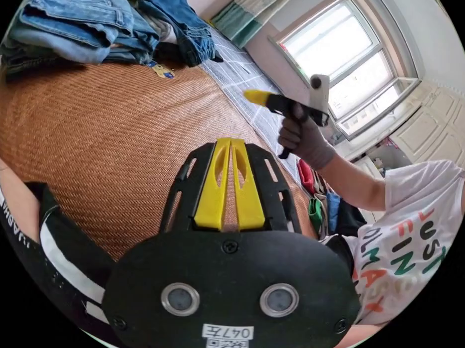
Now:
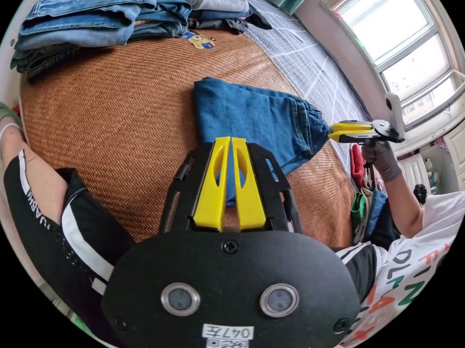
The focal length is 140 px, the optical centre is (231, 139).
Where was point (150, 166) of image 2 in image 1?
[122, 182]
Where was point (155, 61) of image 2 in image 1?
[124, 85]
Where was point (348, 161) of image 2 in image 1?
[297, 173]
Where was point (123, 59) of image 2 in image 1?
[95, 79]
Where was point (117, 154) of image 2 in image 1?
[90, 170]
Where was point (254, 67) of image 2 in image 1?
[208, 96]
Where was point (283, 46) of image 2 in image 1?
[232, 77]
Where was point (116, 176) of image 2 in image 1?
[90, 193]
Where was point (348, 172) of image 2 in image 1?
[298, 182]
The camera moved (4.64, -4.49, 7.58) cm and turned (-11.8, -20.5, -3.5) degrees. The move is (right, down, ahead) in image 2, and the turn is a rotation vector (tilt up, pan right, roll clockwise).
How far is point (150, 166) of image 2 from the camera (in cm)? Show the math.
Match in image 1: (122, 182)
Lens distortion: too large to triangulate
Depth by eye: about 36.0 cm
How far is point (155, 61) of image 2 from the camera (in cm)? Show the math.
Match in image 1: (124, 85)
Lens distortion: too large to triangulate
Depth by eye: about 46.8 cm
